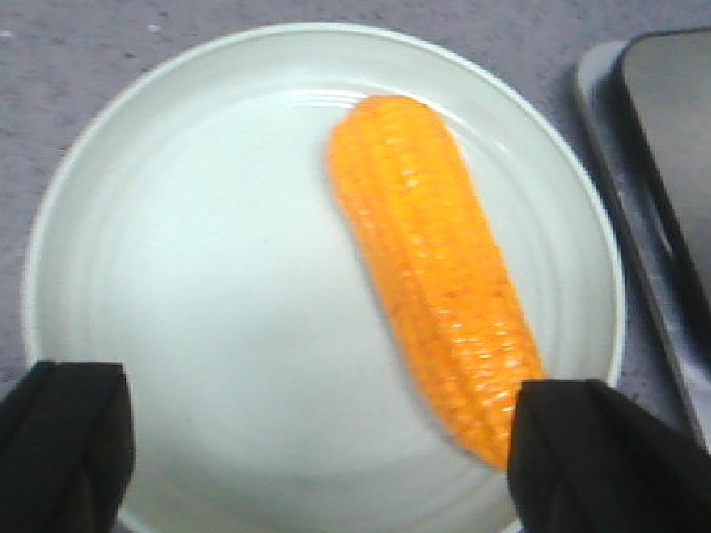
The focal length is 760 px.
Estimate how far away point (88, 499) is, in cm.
9.0
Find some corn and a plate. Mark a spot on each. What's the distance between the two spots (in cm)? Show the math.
Corn: pixel (404, 190), depth: about 25.4 cm
Plate: pixel (192, 251), depth: about 27.5 cm
Gap in the image plane: about 7.7 cm
Depth gap = 27.5 - 25.4 = 2.1 cm
Total distance = sqrt(gap in the image plane^2 + depth gap^2) = sqrt(7.7^2 + 2.1^2) = 8.0 cm
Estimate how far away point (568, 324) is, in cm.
27.5
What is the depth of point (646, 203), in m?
0.29
